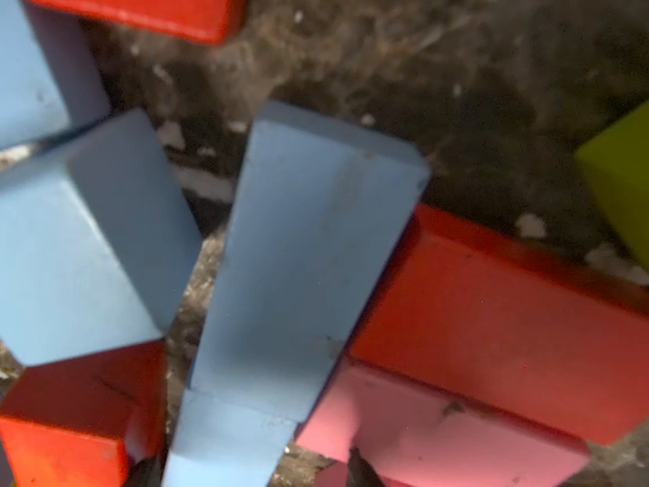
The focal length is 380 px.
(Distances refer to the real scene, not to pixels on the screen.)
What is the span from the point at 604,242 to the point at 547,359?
25mm

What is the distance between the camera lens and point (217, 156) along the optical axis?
0.247ft

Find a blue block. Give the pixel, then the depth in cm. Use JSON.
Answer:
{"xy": [226, 470], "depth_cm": 10.1}

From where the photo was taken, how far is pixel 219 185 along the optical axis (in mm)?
78

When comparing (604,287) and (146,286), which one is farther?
(604,287)

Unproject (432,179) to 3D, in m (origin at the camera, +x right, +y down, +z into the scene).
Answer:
(0.020, -0.011, 0.080)

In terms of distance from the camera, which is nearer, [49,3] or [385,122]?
[49,3]

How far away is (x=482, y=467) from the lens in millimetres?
97

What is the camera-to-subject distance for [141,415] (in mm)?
83

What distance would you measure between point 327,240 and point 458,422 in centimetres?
5.1

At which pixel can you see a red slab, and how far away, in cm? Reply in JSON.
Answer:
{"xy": [524, 321], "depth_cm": 7.7}

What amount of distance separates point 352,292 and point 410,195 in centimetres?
2.0

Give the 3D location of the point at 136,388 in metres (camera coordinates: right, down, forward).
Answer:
(-0.044, 0.032, 0.083)

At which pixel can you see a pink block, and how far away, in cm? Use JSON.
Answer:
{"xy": [441, 440], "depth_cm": 9.3}

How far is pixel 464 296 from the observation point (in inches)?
2.94

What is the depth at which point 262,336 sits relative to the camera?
3.10 inches

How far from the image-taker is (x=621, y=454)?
12.0 cm

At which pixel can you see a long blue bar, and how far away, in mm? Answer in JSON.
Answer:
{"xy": [298, 261], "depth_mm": 70}

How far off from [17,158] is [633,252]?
0.12 m

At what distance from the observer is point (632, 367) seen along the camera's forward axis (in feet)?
0.27

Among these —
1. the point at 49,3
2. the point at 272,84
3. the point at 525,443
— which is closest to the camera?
the point at 49,3
